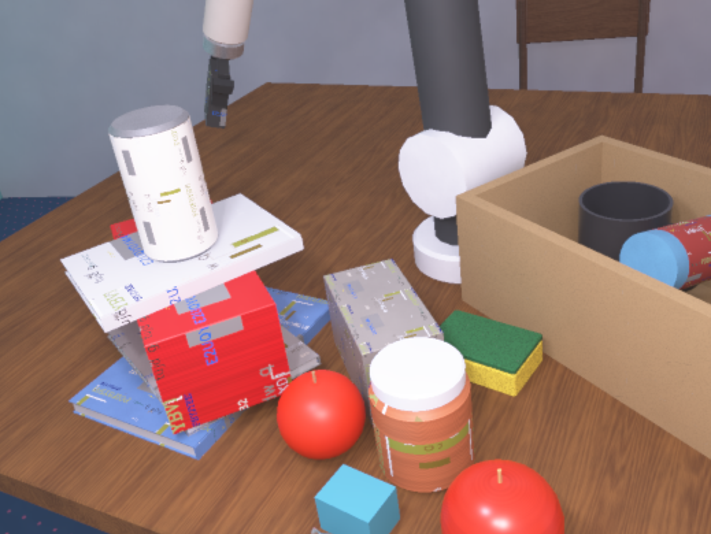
The camera sees the block at pixel (358, 508) at a depth of 51.2 centimeters.
In this image, the depth of the book at pixel (159, 285) is roughly 61.0 centimeters.
Measured from the camera, the spot at (165, 193) is 60.3 centimeters away.
The spot at (329, 355) sits 71.6 centimeters from the camera.
In the real scene, the spot at (518, 423) and the book at pixel (159, 285) are separated by 31.4 centimeters, point to point.
Looking through the camera, the spot at (518, 423) is about 60.7 centimeters away.
The Euclidean distance from the spot at (329, 355) to the block at pixel (358, 508) measures 22.0 centimeters.
The can at pixel (165, 182) appears at a camera distance of 59.9 centimeters.
